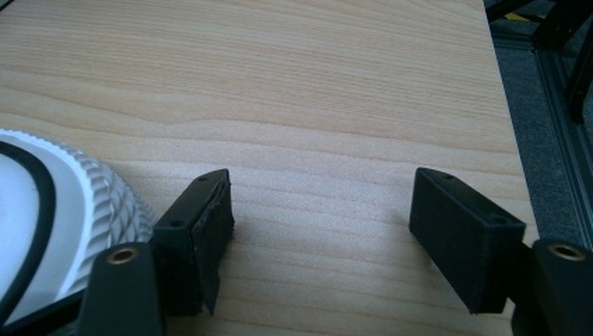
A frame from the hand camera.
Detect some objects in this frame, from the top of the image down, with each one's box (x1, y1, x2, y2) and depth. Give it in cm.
- black metal frame: [492, 28, 593, 249], 107.0 cm
- white round textured object: [0, 129, 157, 325], 7.9 cm

